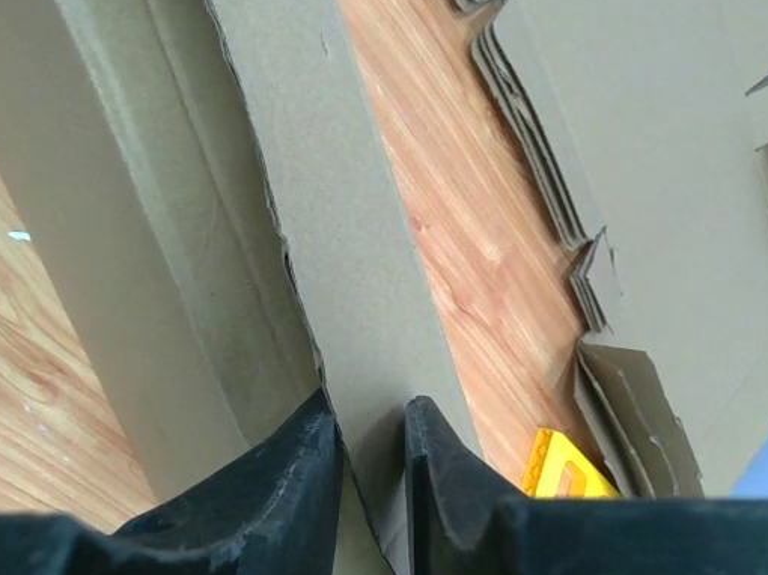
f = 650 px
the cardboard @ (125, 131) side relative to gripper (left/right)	left
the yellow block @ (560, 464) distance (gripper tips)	349 mm
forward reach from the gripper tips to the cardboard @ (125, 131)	38 mm
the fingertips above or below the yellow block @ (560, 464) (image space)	above
